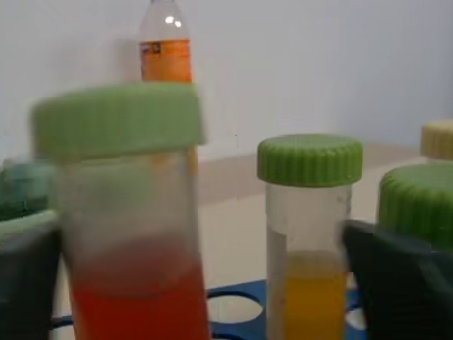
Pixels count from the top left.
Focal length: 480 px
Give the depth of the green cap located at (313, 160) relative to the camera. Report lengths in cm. 15.0cm.
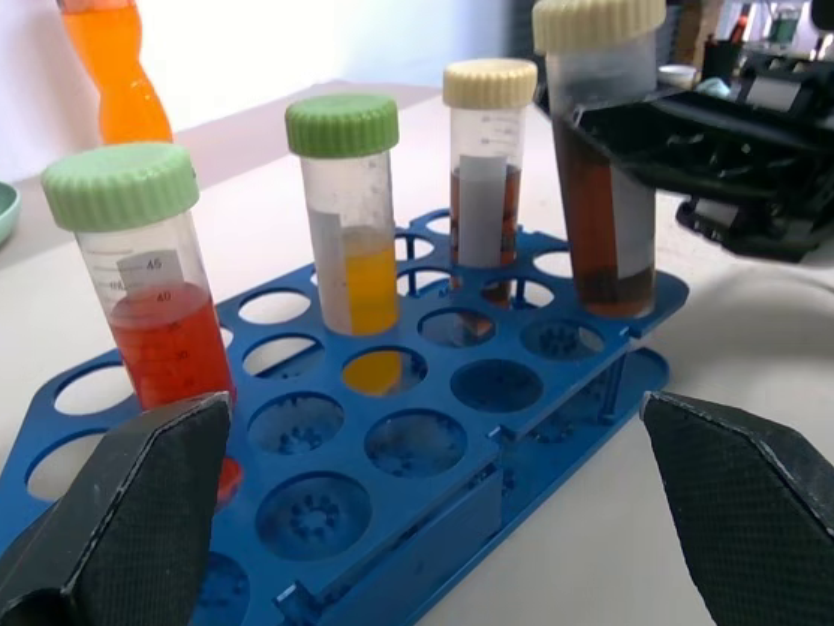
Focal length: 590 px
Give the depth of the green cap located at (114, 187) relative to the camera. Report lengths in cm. 13.6cm.
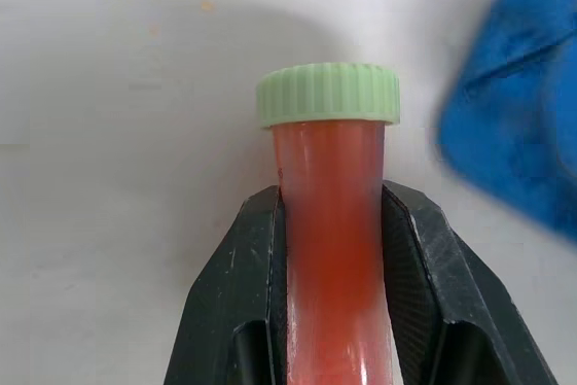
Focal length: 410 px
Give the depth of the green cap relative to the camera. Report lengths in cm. 8.1cm.
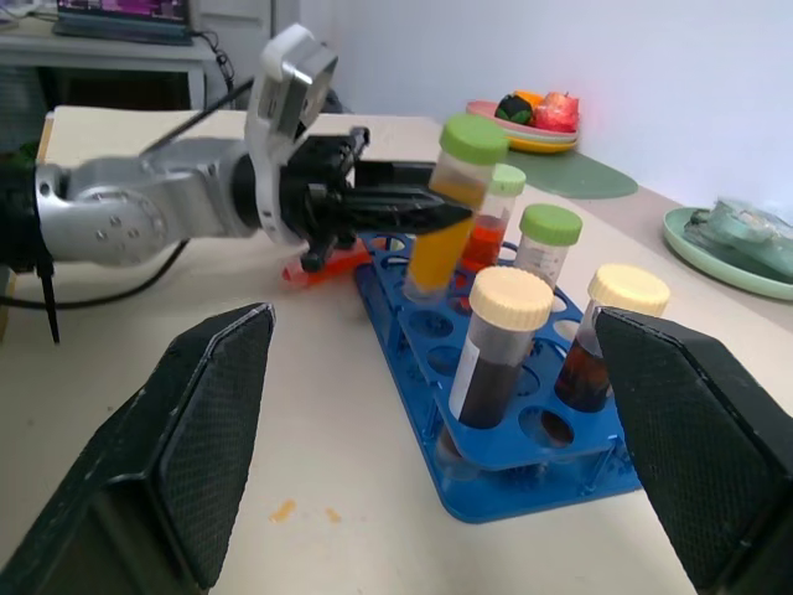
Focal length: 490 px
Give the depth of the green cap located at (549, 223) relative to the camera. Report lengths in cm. 27.2cm.
